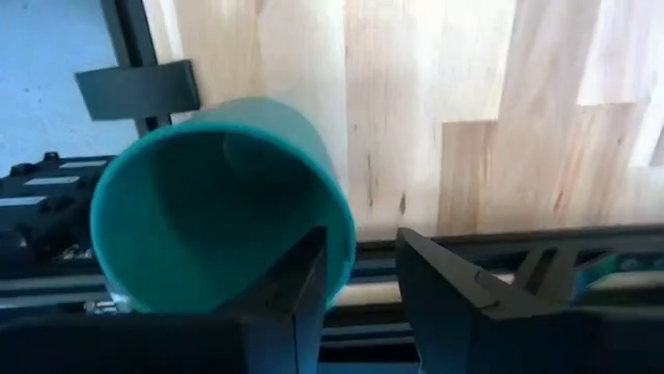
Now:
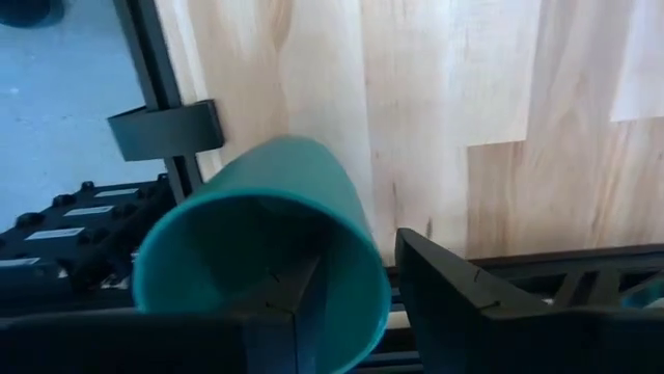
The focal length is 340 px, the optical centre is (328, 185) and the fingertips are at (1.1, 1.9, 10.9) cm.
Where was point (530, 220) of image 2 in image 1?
[499, 201]
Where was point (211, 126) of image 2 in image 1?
[186, 86]
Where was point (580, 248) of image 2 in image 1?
[543, 229]
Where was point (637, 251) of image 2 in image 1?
[593, 232]
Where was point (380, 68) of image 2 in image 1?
[360, 36]
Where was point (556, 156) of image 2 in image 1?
[525, 138]
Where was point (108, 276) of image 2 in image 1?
[71, 246]
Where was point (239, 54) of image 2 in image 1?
[218, 17]
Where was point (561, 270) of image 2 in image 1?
[524, 248]
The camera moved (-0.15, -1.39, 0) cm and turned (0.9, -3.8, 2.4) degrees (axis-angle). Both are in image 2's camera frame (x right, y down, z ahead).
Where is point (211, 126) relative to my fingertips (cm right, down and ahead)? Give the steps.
In image 1: (186, 86)
Lens distortion: small
Without the rotation = (186, 86) rotated by (-0.9, 3.8, -2.4) degrees = (209, 100)
Parallax in y = 100 - 126 = -26 px
Pixels from centre = 100 - 185 = -85 px
Depth = (focal length * move down - pixels from centre * move ahead) / parallax = (340 * (-1.39) - (-85) * 0) / (-26) = (-472.6 - 0) / (-26) = -472.6 / (-26) = 18.2 cm
Right of the camera = (x - centre x) * depth / focal length = (211 - 328) * 18.2 / 340 = -6.3 cm
Down from the camera = (y - centre y) * depth / focal length = (126 - 185) * 18.2 / 340 = -3.2 cm
Offset = (right, down, depth) - fingertips = (-6.3, -3.2, 18.2) - (1.1, 1.9, 10.9) = (-7.4, -5.1, 7.3) cm
Between the fingers? no
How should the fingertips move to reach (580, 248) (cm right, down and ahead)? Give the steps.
In image 1: (543, 229)
Lens distortion: small
Without the rotation = (543, 229) rotated by (-0.9, 3.8, -2.4) degrees = (578, 227)
Parallax in y = 227 - 248 = -21 px
Pixels from centre = 227 - 185 = 42 px
Depth = (focal length * move down - pixels from centre * move ahead) / parallax = (340 * (-1.39) - 42 * 0) / (-21) = (-472.6 - 0) / (-21) = -472.6 / (-21) = 22.5 cm
Right of the camera ≈ 16.9 cm
Down from the camera ≈ 4.2 cm
Offset = (right, down, depth) - fingertips = (16.9, 4.2, 22.5) - (1.1, 1.9, 10.9) = (15.8, 2.3, 11.6) cm
Between the fingers? no
